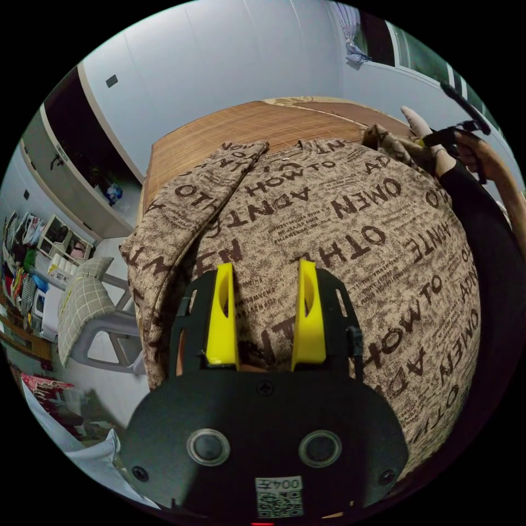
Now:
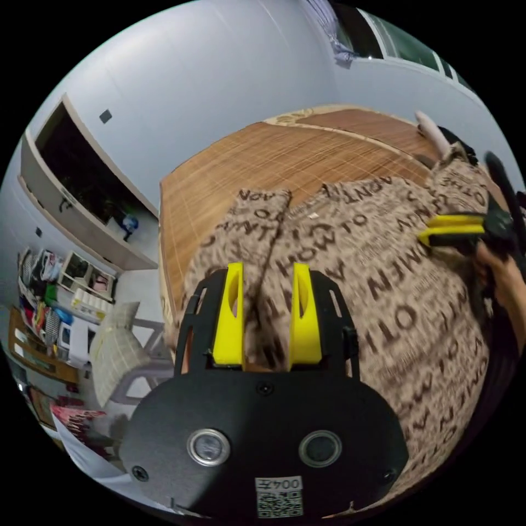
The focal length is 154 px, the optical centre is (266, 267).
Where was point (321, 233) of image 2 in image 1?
[291, 169]
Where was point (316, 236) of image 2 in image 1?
[286, 171]
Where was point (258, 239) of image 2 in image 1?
[231, 170]
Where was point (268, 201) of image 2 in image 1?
[246, 149]
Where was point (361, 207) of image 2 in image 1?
[331, 157]
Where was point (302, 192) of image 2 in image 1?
[283, 145]
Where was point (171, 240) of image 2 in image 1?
[155, 181]
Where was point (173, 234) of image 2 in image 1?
[158, 177]
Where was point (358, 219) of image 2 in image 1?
[326, 164]
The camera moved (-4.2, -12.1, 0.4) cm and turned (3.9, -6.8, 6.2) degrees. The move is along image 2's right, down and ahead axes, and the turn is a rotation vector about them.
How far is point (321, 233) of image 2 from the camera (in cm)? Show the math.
In image 1: (291, 169)
Lens distortion: too large to triangulate
Depth by eye ~ 27.7 cm
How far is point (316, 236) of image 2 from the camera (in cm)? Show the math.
In image 1: (286, 171)
Lens distortion: too large to triangulate
Depth by eye ~ 27.8 cm
